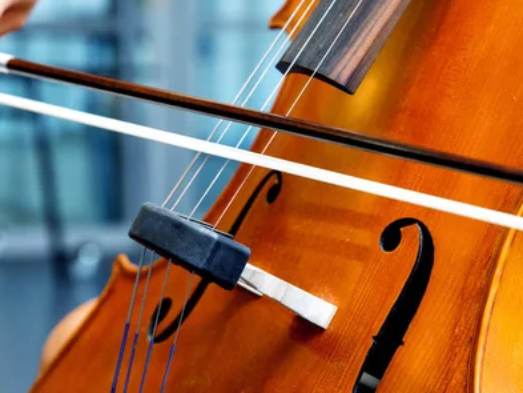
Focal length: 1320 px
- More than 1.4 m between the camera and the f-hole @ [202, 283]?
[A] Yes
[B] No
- B
